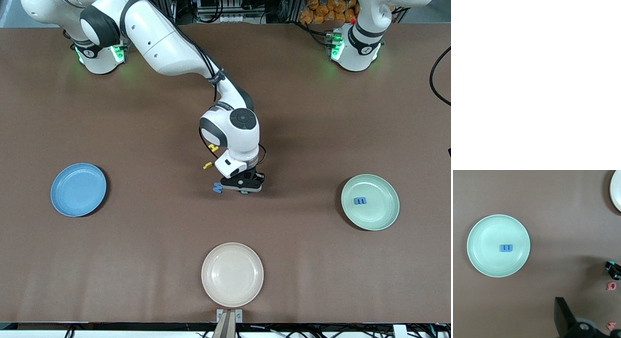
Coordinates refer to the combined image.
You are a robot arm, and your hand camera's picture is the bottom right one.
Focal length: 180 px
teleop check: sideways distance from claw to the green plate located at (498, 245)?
Left: 41 millimetres.
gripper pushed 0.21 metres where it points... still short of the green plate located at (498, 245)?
Yes.
